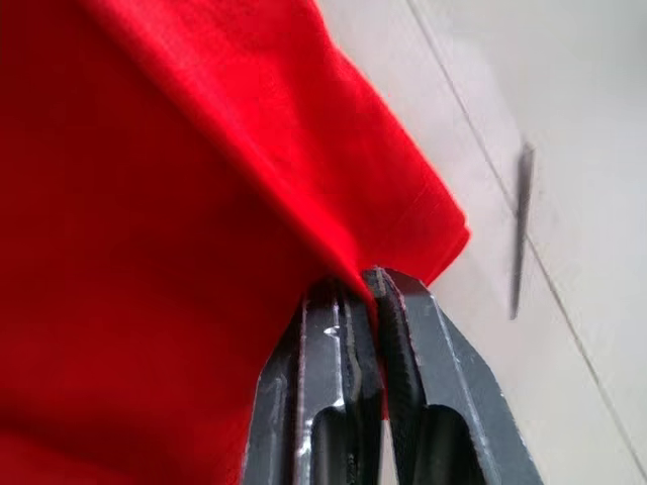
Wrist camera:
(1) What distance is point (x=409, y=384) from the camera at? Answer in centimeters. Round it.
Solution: 6 centimeters.
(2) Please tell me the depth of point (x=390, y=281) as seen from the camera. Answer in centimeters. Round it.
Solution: 8 centimeters.
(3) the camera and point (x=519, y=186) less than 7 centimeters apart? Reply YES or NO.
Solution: NO.
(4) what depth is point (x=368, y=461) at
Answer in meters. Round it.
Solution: 0.06 meters.
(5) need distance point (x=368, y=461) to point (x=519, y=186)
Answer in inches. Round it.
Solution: 5 inches.
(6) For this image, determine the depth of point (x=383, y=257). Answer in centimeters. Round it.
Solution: 11 centimeters.
